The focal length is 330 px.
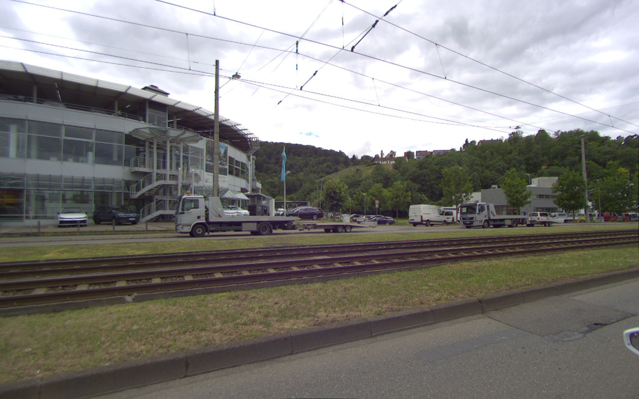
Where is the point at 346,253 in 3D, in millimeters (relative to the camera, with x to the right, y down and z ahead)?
(740, 1474, 9742)

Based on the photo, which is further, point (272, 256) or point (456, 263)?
point (272, 256)

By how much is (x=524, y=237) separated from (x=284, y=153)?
19.7m

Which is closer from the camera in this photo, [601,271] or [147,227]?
[601,271]

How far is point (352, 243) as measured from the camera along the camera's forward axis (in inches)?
528

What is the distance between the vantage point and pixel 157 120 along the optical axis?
3603 cm

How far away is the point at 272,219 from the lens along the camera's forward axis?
23.2 meters

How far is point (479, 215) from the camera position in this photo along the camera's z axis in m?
32.6

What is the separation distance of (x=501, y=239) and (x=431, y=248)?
6649mm

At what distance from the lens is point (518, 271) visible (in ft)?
22.1

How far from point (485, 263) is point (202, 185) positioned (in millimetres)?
36542

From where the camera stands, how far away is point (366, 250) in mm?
10788

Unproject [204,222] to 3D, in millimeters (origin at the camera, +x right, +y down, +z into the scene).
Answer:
(-7432, 1266, 20779)

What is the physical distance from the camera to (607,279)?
6.66 meters

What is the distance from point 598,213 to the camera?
193 feet

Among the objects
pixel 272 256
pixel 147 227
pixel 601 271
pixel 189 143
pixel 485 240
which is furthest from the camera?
pixel 189 143

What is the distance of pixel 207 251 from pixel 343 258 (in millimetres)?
4554

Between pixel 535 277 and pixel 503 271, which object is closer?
pixel 535 277

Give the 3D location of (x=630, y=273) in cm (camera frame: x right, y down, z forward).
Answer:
(681, 153, 722)

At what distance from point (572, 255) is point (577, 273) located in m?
3.50

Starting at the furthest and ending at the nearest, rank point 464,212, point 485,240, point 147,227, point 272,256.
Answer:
point 464,212
point 147,227
point 485,240
point 272,256

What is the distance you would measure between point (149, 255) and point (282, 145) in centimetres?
2094

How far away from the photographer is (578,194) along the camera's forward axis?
5116 cm
